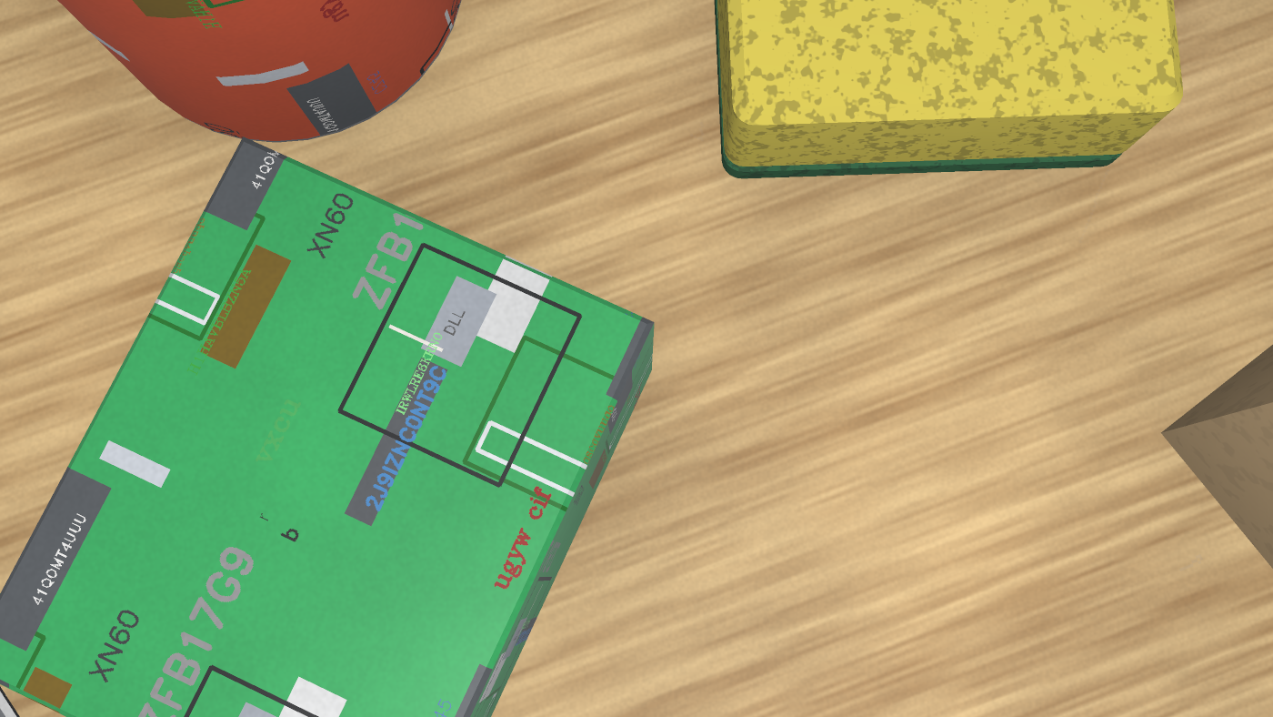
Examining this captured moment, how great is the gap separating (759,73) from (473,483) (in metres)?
0.08

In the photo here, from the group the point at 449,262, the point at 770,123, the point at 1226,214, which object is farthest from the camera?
the point at 1226,214

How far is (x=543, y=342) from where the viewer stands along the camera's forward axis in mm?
183

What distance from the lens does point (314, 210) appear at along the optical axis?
7.34 inches

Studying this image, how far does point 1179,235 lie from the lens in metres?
0.23

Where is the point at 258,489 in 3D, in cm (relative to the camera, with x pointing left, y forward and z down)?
(5.2, 18.0, 1.8)

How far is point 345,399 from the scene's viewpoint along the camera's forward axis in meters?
0.18

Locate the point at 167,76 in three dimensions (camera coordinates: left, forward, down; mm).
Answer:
(74, 205, -45)

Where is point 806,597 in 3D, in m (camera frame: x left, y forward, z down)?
(-0.029, 0.223, 0.041)

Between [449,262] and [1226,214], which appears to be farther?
[1226,214]

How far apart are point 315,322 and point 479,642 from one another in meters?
0.05

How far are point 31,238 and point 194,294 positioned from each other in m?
0.07

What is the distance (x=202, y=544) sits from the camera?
0.18 m

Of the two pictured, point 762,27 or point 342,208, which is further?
point 762,27

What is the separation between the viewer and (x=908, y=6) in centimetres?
20.7

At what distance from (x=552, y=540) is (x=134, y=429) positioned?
61 mm

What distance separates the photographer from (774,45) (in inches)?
8.11

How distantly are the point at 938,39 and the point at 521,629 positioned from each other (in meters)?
0.11

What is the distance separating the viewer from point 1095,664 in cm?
22.1

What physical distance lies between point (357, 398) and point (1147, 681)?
0.460ft

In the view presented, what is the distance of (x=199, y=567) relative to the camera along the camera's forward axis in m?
0.18

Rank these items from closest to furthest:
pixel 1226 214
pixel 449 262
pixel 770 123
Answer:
1. pixel 449 262
2. pixel 770 123
3. pixel 1226 214
